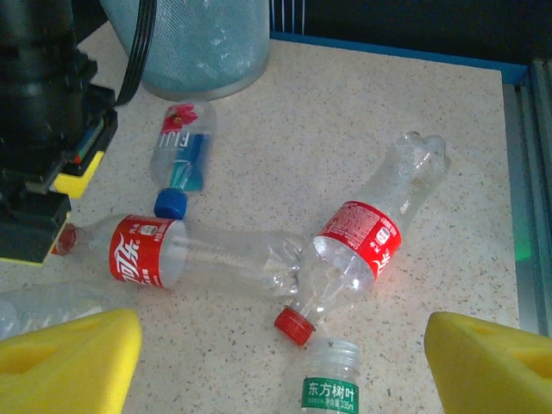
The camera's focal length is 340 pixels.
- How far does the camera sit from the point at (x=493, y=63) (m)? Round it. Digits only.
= 0.52
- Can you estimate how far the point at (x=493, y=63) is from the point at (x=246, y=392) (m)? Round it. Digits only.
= 0.58
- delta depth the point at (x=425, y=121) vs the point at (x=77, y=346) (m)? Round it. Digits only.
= 0.37
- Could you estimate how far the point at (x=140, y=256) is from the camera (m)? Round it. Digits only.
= 0.28
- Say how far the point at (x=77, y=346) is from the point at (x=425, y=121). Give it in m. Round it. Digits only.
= 0.46
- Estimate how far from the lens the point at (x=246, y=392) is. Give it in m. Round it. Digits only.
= 0.27
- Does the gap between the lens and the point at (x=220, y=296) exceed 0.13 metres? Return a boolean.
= True
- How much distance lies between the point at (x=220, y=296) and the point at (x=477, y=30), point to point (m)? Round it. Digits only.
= 0.54
